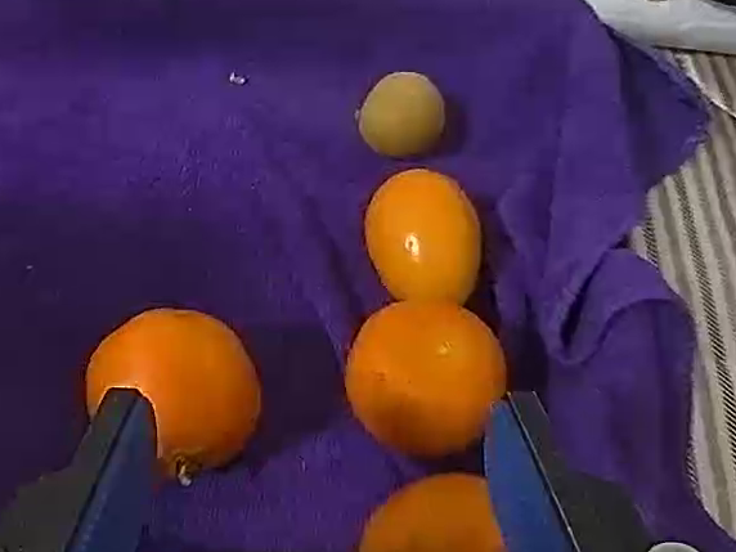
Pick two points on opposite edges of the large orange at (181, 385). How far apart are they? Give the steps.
True size ≈ 4.0 cm
Edge pixels: (112, 333), (248, 436)
Size in the image = √((248 − 112)² + (436 − 333)²) = 171 px
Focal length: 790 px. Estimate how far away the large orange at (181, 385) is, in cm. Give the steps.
Distance from the camera = focal length × true size ÷ size in the image = 790 × 4.0 ÷ 171 = 18.5 cm
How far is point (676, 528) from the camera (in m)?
0.16
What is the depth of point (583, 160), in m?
0.22
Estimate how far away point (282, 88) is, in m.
0.27
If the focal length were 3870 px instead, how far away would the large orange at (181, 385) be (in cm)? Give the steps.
Distance from the camera = focal length × true size ÷ size in the image = 3870 × 4.0 ÷ 171 = 90.5 cm
